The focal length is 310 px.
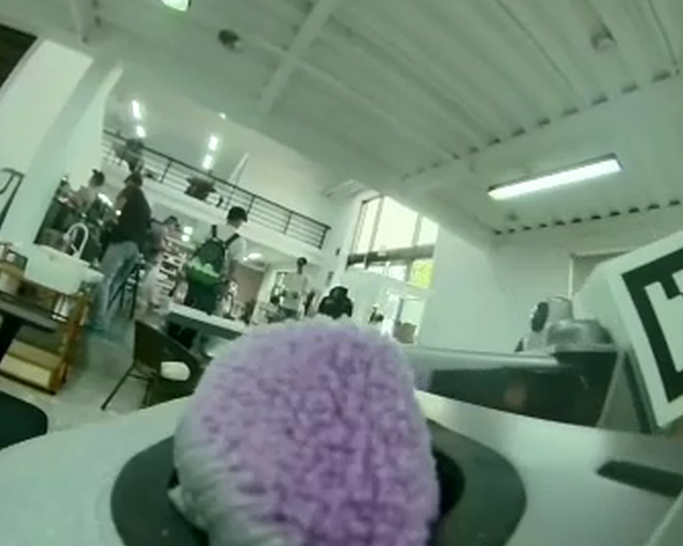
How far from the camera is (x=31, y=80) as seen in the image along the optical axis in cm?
182.0

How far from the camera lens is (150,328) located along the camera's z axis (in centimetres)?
169.9

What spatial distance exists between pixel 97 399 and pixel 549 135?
4.00 m

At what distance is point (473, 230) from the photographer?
4.45 m

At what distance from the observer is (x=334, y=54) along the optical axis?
6.763ft

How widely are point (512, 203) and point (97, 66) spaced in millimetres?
4859

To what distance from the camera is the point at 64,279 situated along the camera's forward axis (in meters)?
1.50

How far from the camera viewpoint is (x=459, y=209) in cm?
426.2

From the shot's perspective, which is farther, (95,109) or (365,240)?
(365,240)

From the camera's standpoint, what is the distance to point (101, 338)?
7.213 ft

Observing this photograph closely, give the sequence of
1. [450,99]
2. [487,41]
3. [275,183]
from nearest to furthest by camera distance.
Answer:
1. [487,41]
2. [450,99]
3. [275,183]

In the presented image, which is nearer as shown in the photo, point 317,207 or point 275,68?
point 275,68

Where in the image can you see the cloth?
[311,489]

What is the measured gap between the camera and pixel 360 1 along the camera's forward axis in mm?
1547

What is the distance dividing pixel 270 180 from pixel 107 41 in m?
3.42

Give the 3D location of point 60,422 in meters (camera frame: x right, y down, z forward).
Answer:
(-1.539, 0.919, 1.288)

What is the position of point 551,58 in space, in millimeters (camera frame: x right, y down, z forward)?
(1459, -1365, 1601)

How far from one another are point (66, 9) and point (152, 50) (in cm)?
104.2
